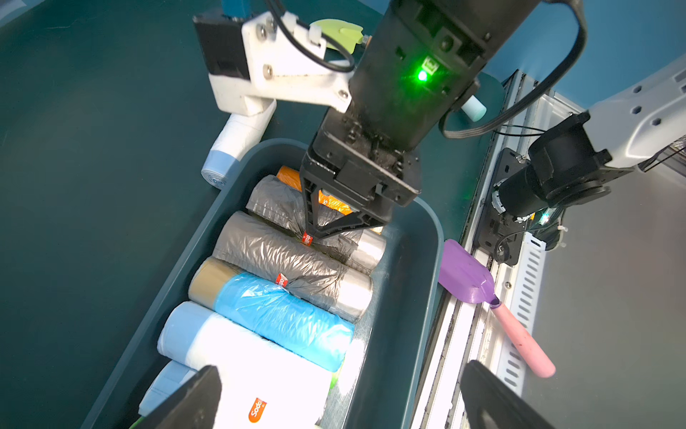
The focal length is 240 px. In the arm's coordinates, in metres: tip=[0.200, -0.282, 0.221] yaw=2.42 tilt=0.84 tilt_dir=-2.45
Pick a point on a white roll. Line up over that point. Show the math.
White roll: at (259, 367)
Going straight down, the gripper lands at: (314, 345)
Error right in the picture ~ -0.045 m
Error up in the picture ~ -0.016 m
Picture right, in the arm's axes = (cos(yaw), sin(yaw)) = (cos(2.42), sin(2.42)) = (-0.751, 0.661)
Picture up, in the arm's axes = (-sin(yaw), cos(yaw)) = (-0.661, -0.751)
Move = error right * picture right + error up * picture up = -0.045 * (-0.751, 0.661) + (-0.016) * (-0.661, -0.751) = (0.044, -0.018) m
Goal = tip + move = (0.200, -0.282) + (0.044, -0.018) = (0.244, -0.300) m
Length of the move = sqrt(0.044**2 + (-0.018)**2) = 0.048 m
Lined up before the move (within 0.02 m)? 0.048 >= 0.02, so no
